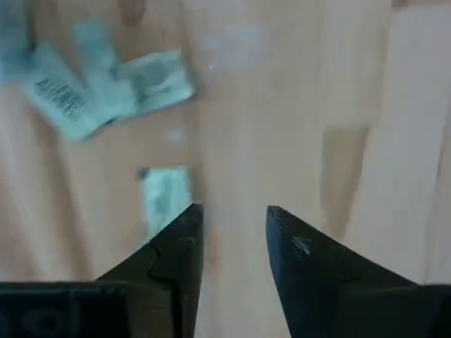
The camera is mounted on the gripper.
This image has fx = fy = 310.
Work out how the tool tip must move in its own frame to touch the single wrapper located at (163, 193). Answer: 45 mm left / 38 mm down / 107 mm forward.
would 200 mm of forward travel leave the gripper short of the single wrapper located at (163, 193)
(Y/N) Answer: N.
